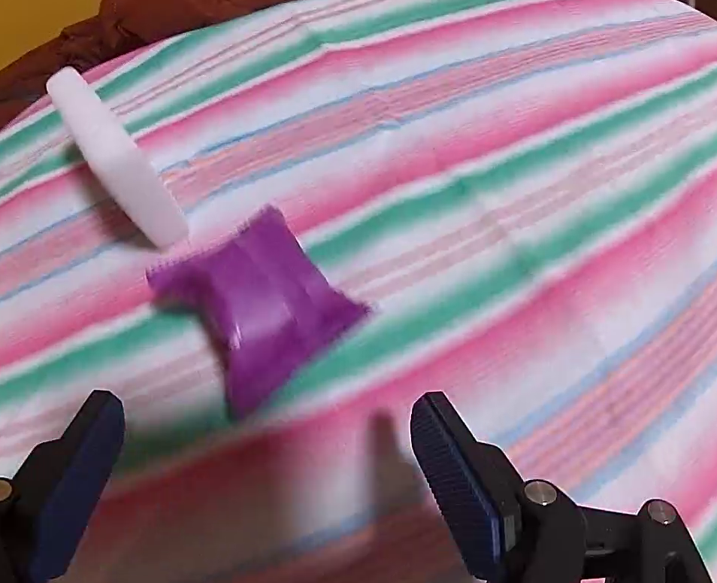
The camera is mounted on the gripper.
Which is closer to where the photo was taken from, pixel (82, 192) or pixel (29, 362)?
pixel (29, 362)
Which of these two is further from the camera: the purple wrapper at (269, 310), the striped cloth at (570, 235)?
striped cloth
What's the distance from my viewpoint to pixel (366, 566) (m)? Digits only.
0.120
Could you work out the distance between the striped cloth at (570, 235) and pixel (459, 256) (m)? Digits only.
0.052
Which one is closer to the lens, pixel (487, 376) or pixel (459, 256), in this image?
pixel (487, 376)
